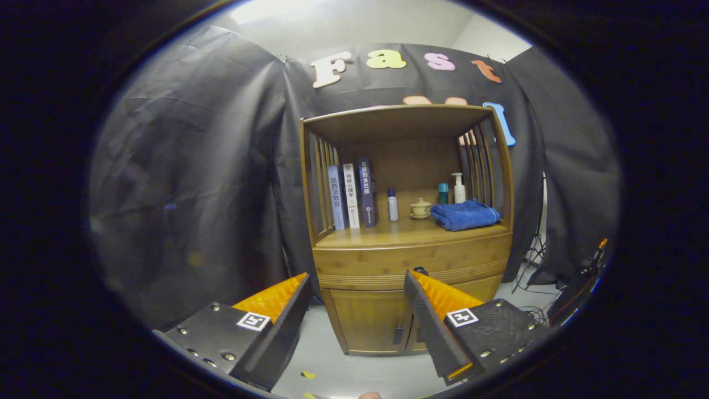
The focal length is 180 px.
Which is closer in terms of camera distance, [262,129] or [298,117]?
[262,129]

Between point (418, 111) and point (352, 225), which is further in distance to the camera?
point (352, 225)

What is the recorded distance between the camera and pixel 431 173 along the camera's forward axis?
2.392 feet

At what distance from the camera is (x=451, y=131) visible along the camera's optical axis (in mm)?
571

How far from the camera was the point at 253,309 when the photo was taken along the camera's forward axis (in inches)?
2.99

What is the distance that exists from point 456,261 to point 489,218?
17.9cm

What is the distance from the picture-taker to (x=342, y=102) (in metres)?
0.804

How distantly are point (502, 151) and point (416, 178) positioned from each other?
413 mm

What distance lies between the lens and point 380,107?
41.4 cm

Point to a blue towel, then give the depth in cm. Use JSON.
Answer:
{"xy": [464, 215], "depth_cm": 44.7}

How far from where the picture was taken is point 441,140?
2.295ft

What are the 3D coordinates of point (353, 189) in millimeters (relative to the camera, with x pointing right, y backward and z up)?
(-17, -625, 67)

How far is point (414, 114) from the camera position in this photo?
445mm

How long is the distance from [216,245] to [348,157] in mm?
661

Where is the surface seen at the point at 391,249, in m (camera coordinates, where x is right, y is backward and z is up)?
(0.080, -0.422, -0.119)

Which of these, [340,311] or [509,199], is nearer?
[509,199]

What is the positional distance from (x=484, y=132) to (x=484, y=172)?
16.1cm

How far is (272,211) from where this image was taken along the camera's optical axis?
807mm

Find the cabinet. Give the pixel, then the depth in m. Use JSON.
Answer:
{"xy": [407, 233], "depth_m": 0.507}
